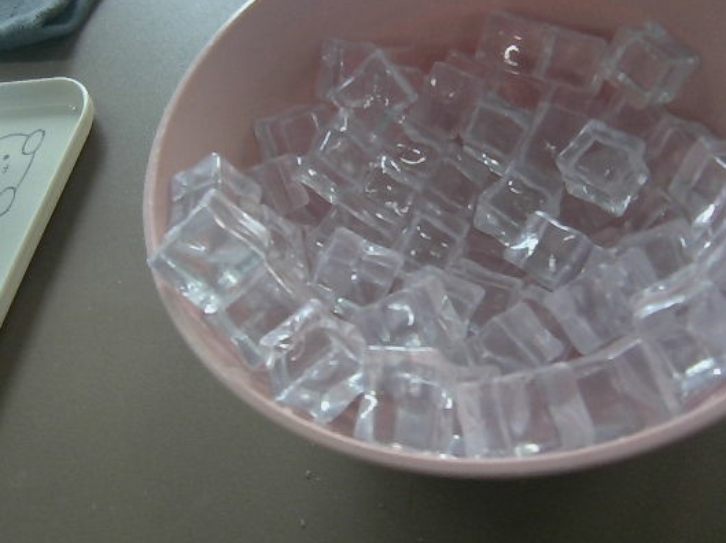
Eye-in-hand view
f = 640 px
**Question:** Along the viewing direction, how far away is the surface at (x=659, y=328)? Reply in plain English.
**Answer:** In camera coordinates, the surface at (x=659, y=328) has a depth of 153 mm.

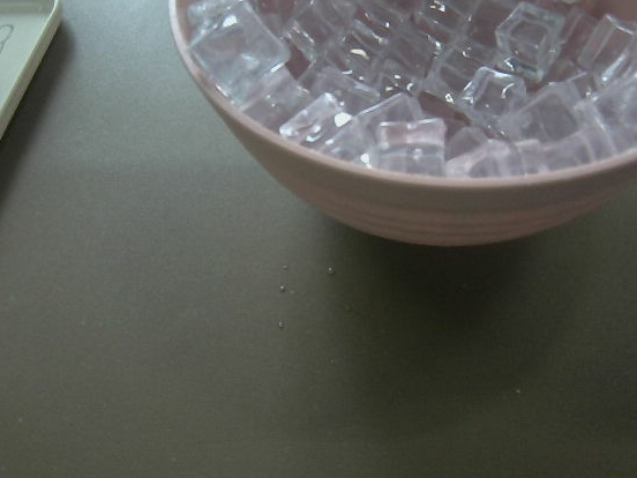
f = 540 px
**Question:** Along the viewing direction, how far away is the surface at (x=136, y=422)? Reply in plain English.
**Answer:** In camera coordinates, the surface at (x=136, y=422) has a depth of 213 mm.

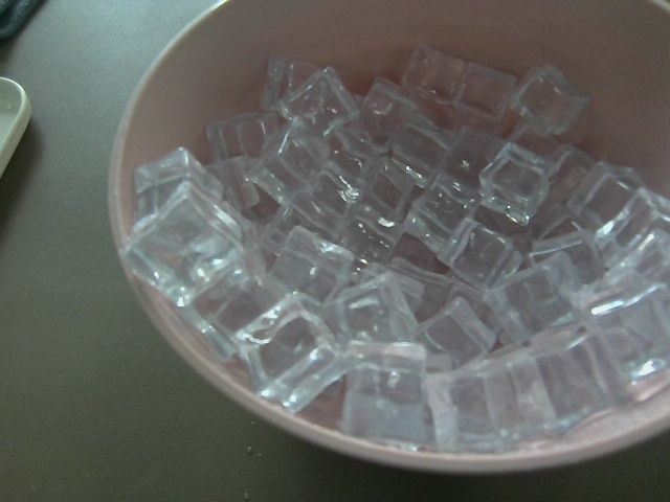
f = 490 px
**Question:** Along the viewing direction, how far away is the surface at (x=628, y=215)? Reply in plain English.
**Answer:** In camera coordinates, the surface at (x=628, y=215) has a depth of 166 mm.

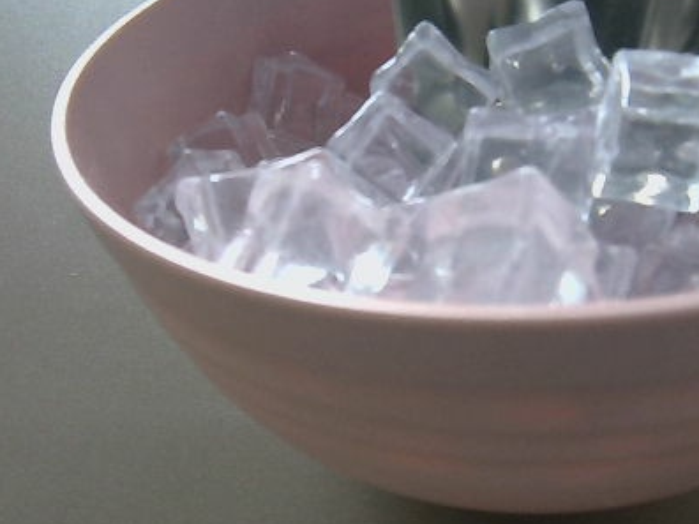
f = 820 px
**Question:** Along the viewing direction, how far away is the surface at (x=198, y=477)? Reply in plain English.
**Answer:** In camera coordinates, the surface at (x=198, y=477) has a depth of 250 mm.

